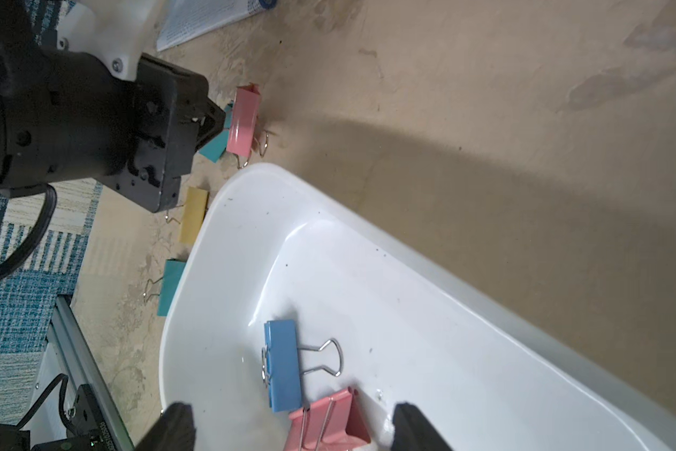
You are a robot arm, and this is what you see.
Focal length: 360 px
<question>After flipping this image so top swaps with bottom, is the storage box at 507,405 on the right or left?</question>
<answer>Right</answer>
<question>Which half, top or bottom, does the storage box at 507,405 occupy after the frame is given a three-quarter turn clockwise?</question>
<answer>Top</answer>
